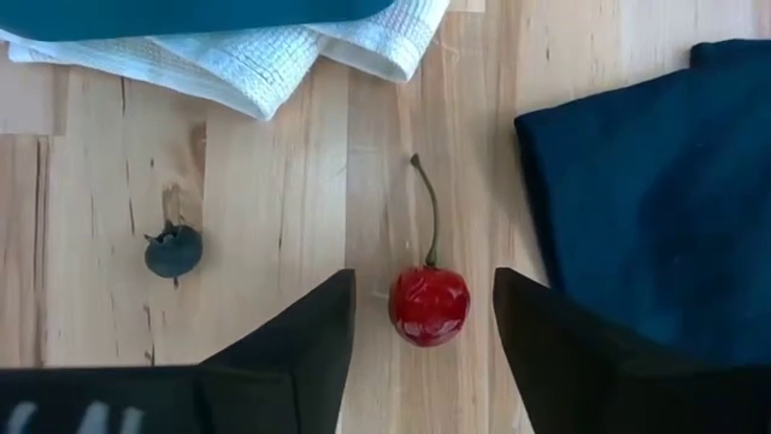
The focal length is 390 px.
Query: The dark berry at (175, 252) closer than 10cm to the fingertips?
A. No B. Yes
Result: B.
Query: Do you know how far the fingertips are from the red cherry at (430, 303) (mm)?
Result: 7mm.
